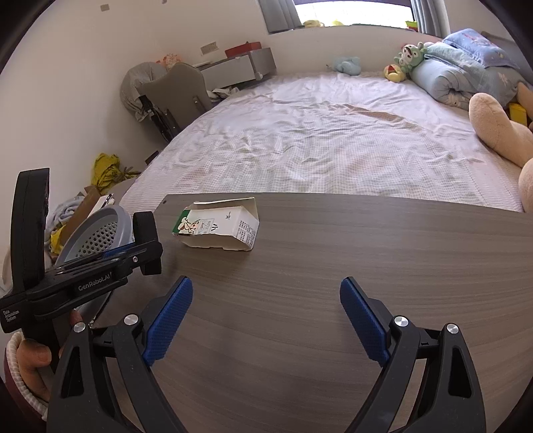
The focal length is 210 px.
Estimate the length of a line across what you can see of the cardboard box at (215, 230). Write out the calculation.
Real span ≈ 5.0 cm
Edges: (213, 201), (217, 247)
Apparent span = √((217 − 213)² + (247 − 201)²) = 46 px
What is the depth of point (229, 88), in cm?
118.1
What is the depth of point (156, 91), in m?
0.996
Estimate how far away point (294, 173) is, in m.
0.420
